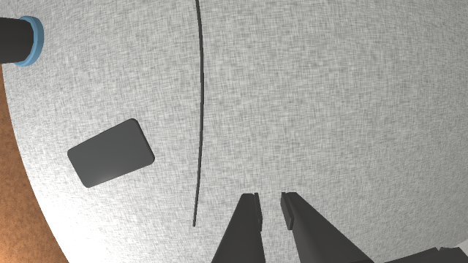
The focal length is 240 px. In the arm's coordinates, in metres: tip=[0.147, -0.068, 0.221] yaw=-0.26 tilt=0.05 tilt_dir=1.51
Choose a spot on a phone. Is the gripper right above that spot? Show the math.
Phone: at (111, 153)
Spot straight below the gripper: (246, 110)
Gap right in the picture: about -0.208 m
Gap up in the picture: about -0.066 m
Picture right, in the arm's axes = (cos(yaw), sin(yaw)) = (cos(-0.26), sin(-0.26)) = (0.966, -0.257)
Picture up, in the arm's axes = (-sin(yaw), cos(yaw)) = (0.257, 0.966)
Move = gap right * picture right + gap up * picture up = -0.208 * (0.966, -0.257) + (-0.066) * (0.257, 0.966) = (-0.218, -0.010) m
Goal = tip + move = (0.147, -0.068) + (-0.218, -0.010) = (-0.071, -0.078) m
Distance to move = sqrt((-0.218)^2 + (-0.010)^2) = 0.218 m
Lined up (within 0.02 m)? 0.218 >= 0.02, so no
